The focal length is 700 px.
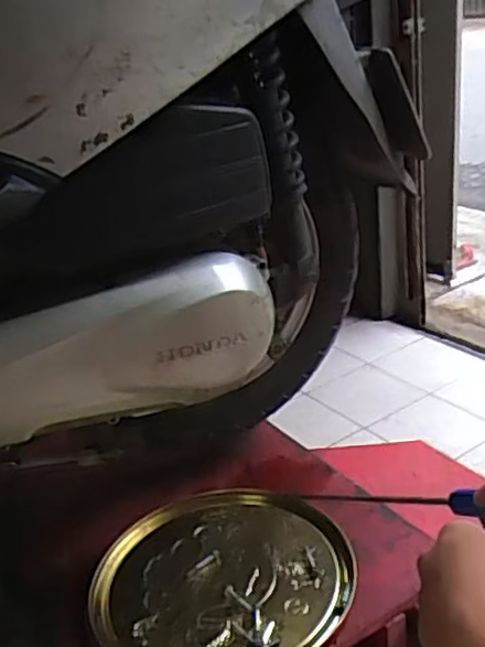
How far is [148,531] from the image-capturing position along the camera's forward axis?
2.591 ft

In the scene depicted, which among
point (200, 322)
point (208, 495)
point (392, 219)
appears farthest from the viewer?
point (392, 219)

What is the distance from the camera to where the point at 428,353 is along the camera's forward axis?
174.3 cm

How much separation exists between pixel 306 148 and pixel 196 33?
35.5 centimetres

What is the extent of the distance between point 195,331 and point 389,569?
312mm

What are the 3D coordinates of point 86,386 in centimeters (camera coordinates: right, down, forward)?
(-12.9, 5.2, 58.4)

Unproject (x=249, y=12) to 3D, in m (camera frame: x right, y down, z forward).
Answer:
(0.006, -0.242, 0.558)

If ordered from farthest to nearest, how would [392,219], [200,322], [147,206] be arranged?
[392,219]
[200,322]
[147,206]

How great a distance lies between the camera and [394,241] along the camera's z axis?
1847 millimetres

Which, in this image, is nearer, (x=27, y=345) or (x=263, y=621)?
(x=27, y=345)

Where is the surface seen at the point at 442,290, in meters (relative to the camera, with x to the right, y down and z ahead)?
(0.617, -0.101, 2.170)

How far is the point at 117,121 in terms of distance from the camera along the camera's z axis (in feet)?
1.641

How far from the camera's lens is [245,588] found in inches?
27.13

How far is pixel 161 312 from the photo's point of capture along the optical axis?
59.4cm

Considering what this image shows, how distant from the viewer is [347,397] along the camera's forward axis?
1604 millimetres

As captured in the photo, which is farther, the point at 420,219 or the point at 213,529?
the point at 420,219

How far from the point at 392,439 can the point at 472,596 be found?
109.2 cm

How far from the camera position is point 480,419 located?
4.753 feet

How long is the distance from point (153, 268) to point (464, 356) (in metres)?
1.295

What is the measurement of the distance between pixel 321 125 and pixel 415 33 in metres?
0.994

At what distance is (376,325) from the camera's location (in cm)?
189.7

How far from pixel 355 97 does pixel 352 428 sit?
891 mm

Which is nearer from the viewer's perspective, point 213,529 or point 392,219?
point 213,529
